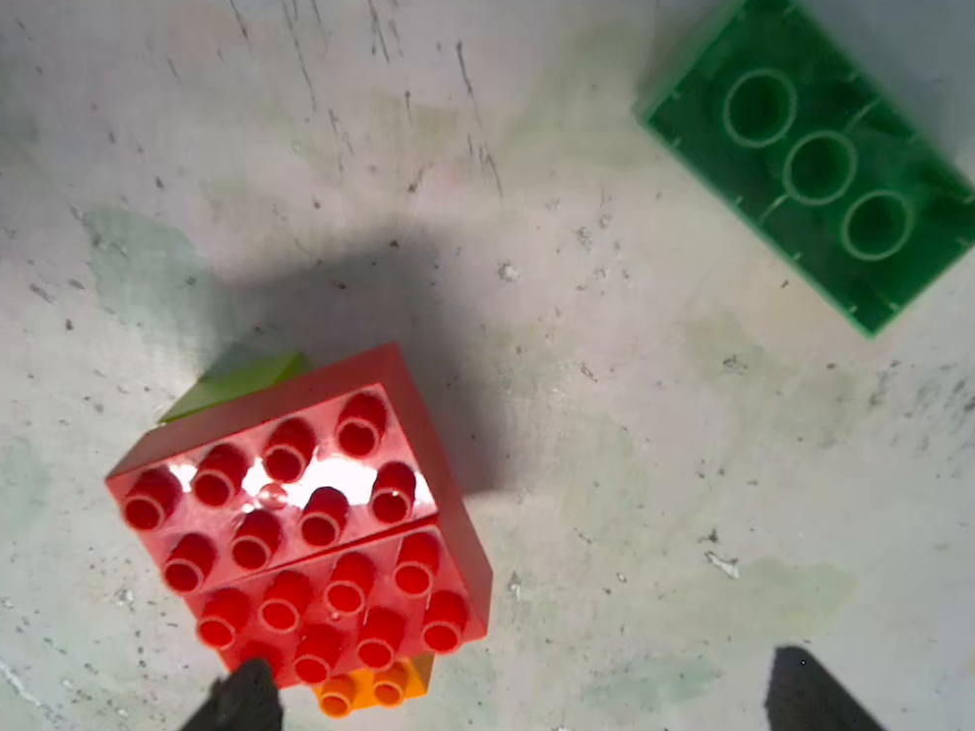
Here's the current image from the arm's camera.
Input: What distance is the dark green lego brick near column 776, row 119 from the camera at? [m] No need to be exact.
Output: 0.13 m
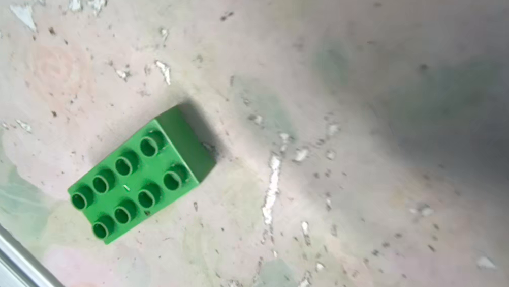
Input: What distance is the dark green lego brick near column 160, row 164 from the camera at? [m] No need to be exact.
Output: 0.15 m
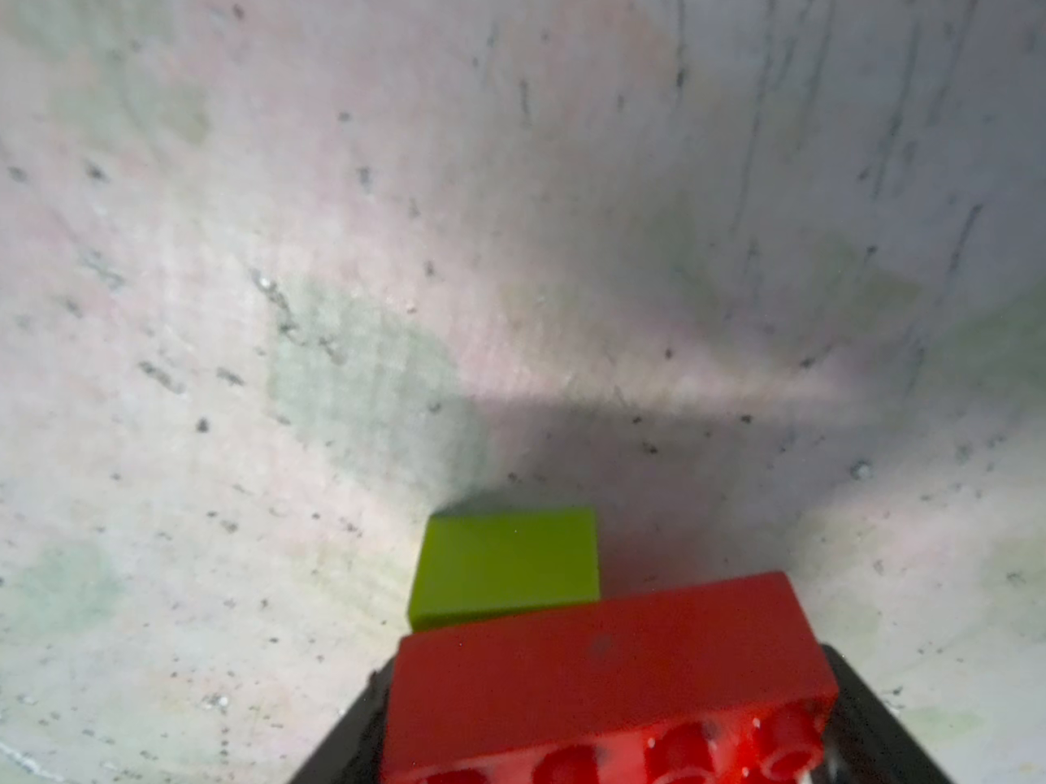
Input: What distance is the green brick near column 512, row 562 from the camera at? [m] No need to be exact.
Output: 0.09 m
